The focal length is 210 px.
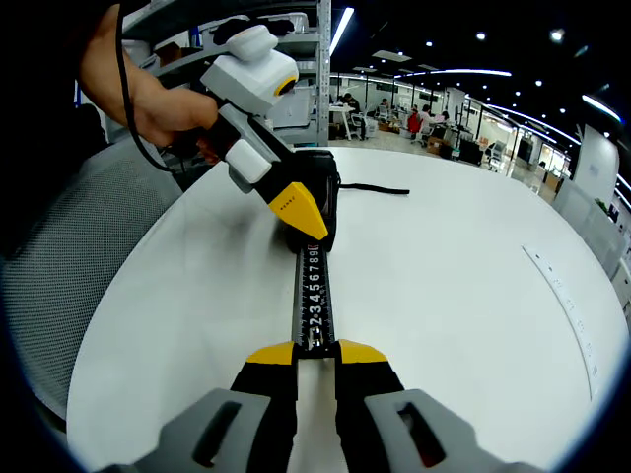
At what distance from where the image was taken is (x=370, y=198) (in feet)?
0.974

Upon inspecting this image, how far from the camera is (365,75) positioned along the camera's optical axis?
14.959 ft

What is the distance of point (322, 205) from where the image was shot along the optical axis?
0.589 ft

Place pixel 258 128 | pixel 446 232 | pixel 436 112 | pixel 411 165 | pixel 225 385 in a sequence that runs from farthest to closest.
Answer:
1. pixel 436 112
2. pixel 411 165
3. pixel 446 232
4. pixel 258 128
5. pixel 225 385

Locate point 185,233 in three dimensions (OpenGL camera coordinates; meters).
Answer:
(-0.172, 0.014, -0.230)

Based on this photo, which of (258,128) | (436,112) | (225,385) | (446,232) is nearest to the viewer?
(225,385)

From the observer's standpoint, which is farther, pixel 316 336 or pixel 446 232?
pixel 446 232

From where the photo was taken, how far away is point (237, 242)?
0.705ft

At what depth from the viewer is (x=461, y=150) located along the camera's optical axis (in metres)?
3.535

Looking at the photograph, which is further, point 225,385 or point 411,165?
point 411,165

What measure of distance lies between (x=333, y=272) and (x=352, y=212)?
0.108 m

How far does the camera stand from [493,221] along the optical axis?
0.880 ft

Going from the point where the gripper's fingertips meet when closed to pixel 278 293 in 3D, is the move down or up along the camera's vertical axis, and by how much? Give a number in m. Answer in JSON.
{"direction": "up", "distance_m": 0.021}

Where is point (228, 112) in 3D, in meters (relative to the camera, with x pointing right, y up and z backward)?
(-0.068, 0.098, -0.123)

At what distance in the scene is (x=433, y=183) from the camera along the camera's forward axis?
36.7 centimetres

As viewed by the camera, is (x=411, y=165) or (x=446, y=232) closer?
(x=446, y=232)

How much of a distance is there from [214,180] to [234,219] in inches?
6.88

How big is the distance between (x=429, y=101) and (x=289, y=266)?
6.772 meters

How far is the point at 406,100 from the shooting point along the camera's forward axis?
183.07 inches

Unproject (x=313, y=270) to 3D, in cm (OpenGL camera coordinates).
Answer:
(-0.5, -2.1, -16.3)

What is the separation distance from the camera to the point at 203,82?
0.354ft

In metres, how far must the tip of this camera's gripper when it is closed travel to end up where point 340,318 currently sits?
0.026

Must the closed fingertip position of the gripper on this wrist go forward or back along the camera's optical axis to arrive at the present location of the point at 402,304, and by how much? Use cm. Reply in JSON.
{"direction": "forward", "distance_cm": 3.1}

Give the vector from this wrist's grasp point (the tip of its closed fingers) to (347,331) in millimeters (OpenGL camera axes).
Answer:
(16, -1, -14)

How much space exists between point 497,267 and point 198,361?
0.316 m

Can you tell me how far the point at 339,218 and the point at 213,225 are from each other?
0.529 feet

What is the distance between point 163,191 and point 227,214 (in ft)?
0.550
